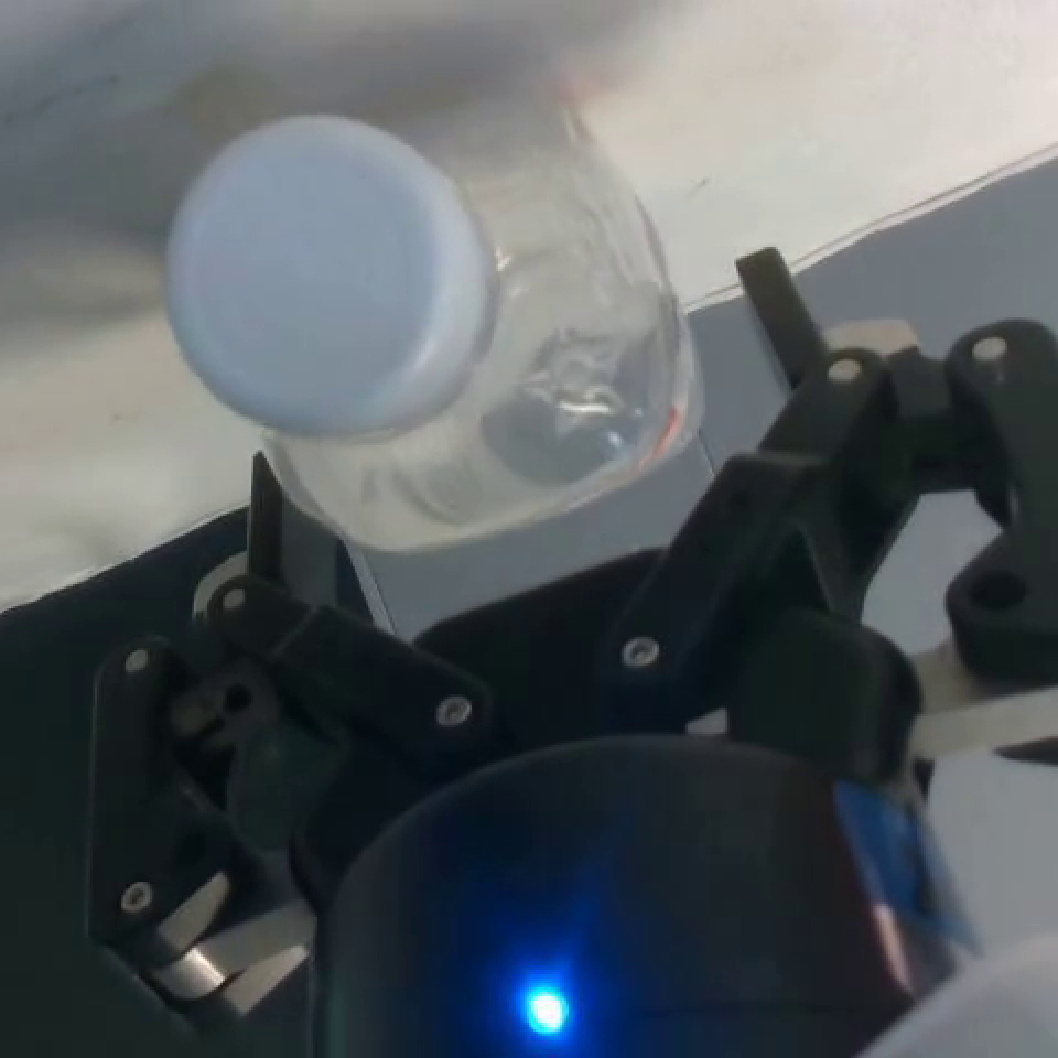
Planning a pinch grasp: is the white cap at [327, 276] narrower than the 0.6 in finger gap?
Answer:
No.
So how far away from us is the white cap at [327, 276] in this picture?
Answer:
5 in.
